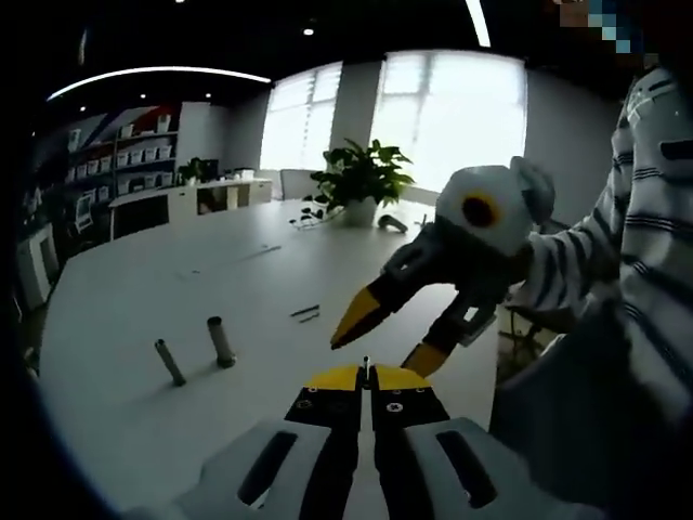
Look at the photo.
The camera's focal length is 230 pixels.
> Which of the two, point 364,75 or point 267,120, is further from the camera?
point 267,120
> How far is point 295,163 from where the picture was taken? Measure in metres. Leave out the unit.
3.30
> Given point 253,334 and point 367,93, return the one closer to the camera.
point 253,334
> Please tell me the depth of point 429,103 as seen from the camera. Measure in metres. Leave out the unit.
2.01
> the depth at point 174,222? Measure in metres. Leave out the unit.
0.74
> What's the straight distance from point 267,120 over to point 174,222? Measure in metres. Leave out the unit.
3.73
